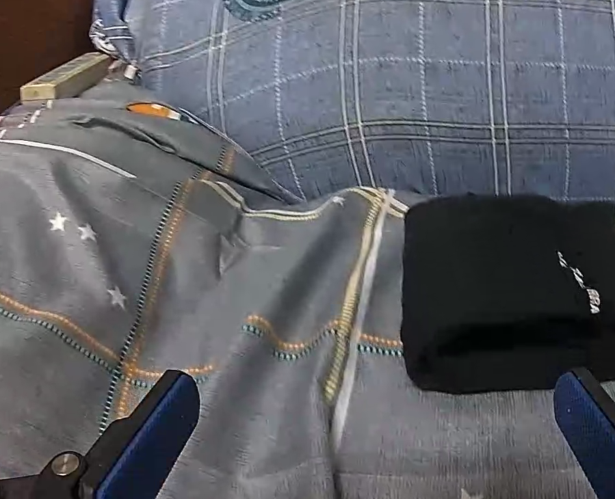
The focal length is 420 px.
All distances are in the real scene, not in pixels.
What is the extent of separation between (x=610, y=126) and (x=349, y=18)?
1.029 feet

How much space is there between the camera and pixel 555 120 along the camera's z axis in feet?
1.236

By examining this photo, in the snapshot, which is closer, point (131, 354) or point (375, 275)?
point (131, 354)

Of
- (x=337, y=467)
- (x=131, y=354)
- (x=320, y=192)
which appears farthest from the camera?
(x=320, y=192)

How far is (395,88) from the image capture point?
0.412 meters

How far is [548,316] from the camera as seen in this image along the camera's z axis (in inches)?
7.54

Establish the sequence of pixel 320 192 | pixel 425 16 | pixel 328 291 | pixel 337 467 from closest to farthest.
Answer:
pixel 337 467
pixel 328 291
pixel 425 16
pixel 320 192

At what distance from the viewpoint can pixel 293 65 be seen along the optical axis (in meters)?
0.432

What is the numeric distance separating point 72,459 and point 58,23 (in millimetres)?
616

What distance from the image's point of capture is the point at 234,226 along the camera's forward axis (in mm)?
410

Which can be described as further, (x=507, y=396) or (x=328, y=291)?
(x=328, y=291)

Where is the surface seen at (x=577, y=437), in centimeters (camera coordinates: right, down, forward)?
(6.5, 4.7, 8.0)

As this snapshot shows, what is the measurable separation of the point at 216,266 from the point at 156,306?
0.240 feet

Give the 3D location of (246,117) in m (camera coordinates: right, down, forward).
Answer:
(-0.072, -0.149, 0.459)

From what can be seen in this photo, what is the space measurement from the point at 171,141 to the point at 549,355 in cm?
38.9

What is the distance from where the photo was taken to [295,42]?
42.5 cm

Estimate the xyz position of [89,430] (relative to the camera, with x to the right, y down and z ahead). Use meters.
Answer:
(-0.142, 0.111, 0.223)

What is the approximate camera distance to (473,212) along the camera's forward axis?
29.1cm

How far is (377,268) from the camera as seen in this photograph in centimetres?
33.9

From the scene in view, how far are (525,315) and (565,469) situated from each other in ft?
0.292

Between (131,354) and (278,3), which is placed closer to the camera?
(131,354)

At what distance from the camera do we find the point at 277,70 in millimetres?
437

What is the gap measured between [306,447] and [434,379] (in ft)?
0.258
